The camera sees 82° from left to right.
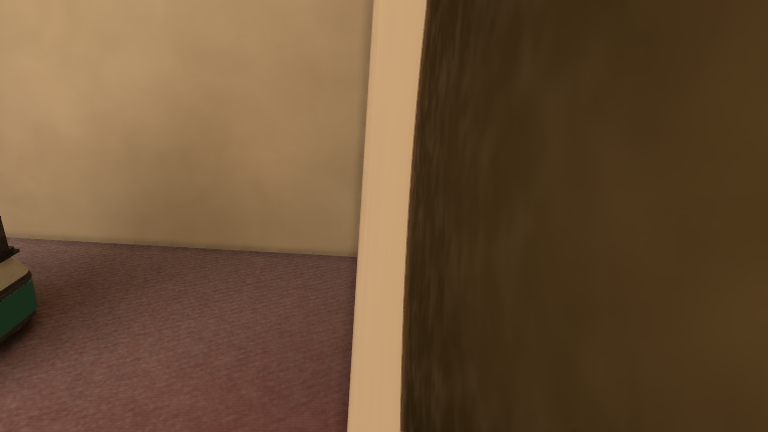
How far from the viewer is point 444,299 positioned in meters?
0.500

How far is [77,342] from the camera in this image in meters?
1.365

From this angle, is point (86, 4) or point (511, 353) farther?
point (86, 4)

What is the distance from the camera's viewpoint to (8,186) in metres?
1.876

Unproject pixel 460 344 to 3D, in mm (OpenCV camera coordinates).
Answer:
(72, 121, 414)

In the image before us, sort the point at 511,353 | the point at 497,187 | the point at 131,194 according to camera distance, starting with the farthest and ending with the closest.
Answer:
the point at 131,194 → the point at 497,187 → the point at 511,353

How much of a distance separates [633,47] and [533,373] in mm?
171

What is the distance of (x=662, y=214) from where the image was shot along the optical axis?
0.149 m

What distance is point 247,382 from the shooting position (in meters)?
1.265

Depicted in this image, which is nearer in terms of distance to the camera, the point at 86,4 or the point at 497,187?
the point at 497,187

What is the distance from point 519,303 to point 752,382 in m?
0.161

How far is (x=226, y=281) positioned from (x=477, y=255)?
5.170 ft

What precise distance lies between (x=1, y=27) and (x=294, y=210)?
1.279 metres

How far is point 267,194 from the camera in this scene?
75.70 inches

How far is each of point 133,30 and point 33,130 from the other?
0.610 metres

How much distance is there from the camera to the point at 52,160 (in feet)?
6.037

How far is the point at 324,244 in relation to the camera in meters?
2.020

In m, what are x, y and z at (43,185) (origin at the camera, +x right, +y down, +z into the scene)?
(-1.455, -0.130, 1.879)

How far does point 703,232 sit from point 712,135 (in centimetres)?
2.9

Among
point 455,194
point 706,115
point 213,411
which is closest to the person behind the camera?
point 706,115

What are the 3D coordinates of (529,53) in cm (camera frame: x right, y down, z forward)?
(9.3, -10.4, 28.2)

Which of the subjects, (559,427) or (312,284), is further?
(312,284)

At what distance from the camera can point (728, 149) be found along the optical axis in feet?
0.405
